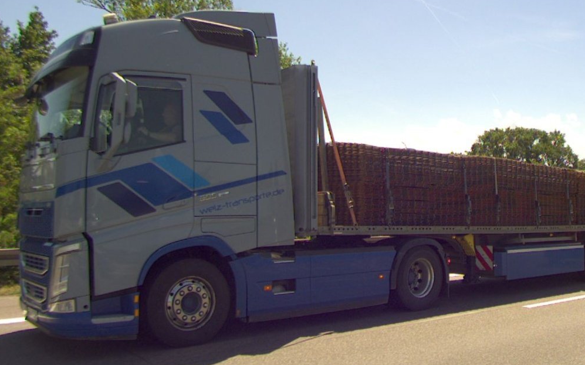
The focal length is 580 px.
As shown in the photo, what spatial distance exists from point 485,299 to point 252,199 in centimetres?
466

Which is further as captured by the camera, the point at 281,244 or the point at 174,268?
the point at 281,244

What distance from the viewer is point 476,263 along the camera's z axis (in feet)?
34.6

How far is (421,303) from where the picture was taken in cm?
892

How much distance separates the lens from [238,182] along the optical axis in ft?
23.3

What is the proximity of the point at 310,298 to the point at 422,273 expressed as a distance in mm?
2112

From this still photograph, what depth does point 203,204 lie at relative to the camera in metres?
6.86

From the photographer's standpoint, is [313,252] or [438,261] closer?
[313,252]

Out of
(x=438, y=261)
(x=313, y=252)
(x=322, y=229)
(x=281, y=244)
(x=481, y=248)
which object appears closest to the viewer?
(x=281, y=244)

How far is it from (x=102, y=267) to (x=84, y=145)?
153 cm

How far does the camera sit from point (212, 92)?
692 centimetres

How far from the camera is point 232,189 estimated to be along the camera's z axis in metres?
7.05

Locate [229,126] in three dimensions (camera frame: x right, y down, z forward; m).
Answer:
(-0.73, -0.63, 7.09)

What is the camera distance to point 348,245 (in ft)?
32.2

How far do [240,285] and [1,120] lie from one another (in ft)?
34.4

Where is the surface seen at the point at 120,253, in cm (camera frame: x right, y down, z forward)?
(-183, 75, 658)

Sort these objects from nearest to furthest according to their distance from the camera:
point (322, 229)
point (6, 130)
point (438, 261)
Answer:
point (322, 229), point (438, 261), point (6, 130)

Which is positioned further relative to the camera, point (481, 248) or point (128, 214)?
point (481, 248)

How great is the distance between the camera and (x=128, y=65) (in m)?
6.58

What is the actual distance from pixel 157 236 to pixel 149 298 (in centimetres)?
70

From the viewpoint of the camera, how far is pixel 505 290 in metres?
10.4

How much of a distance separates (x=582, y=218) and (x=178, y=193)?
29.2 feet

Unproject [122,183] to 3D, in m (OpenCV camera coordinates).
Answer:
(-1.78, 0.02, 6.53)
